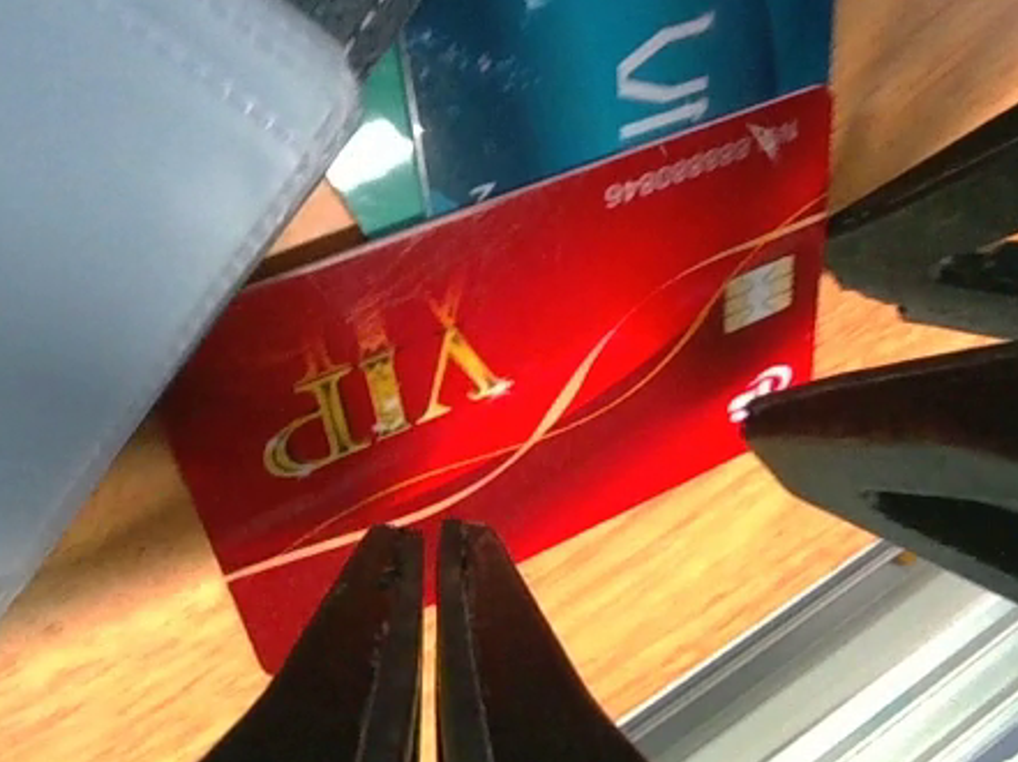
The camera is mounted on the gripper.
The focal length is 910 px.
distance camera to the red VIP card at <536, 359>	10.6cm
